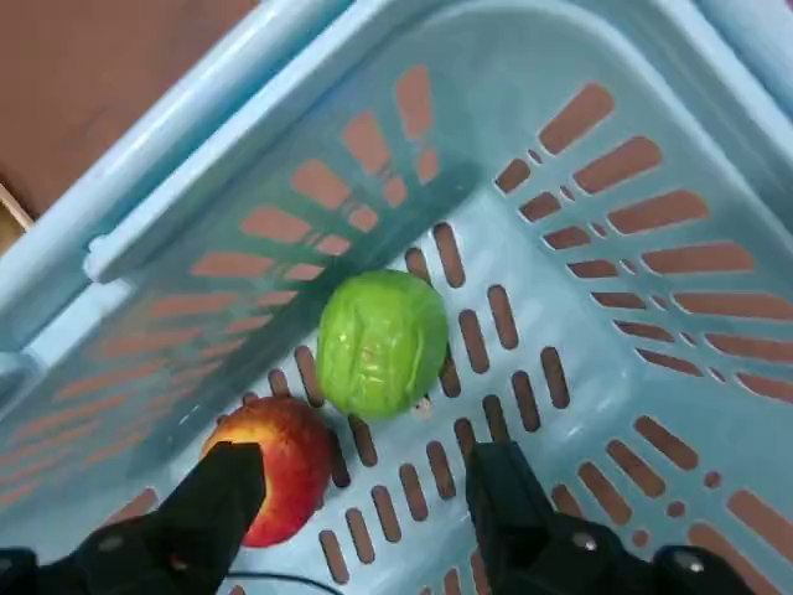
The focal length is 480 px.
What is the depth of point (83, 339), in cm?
12.3
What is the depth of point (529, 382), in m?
0.28
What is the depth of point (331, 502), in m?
0.29
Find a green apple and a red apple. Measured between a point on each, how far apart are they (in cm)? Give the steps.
Green apple: at (381, 345), depth ≈ 21.1 cm
Red apple: at (283, 469), depth ≈ 23.1 cm
Gap across the image ≈ 7.8 cm
Depth gap = 23.1 - 21.1 = 2.0 cm
Straight-line distance = √(gap across the image² + depth gap²) = √(7.8² + 2.0²) = 8.1 cm
